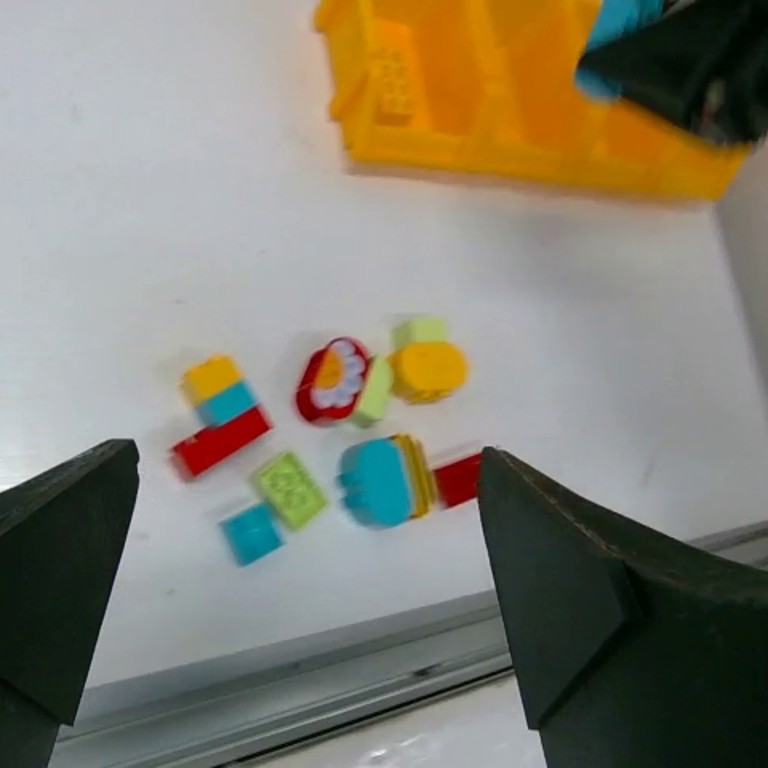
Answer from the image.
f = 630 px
is the blue brick at 224,407 on the right or left of the robot hand in this shot?

left

Tell me if the gripper is on the right or left side of the small blue square at 253,536 as shown in the photo.

right

In this photo, which way must the blue brick at 224,407 travel vertically to reach the small blue square at 253,536: up or down?

down

Moving 53 millimetres along the pointing direction, do the gripper's fingertips overshoot the small blue square at 253,536? Answer yes or no.

no

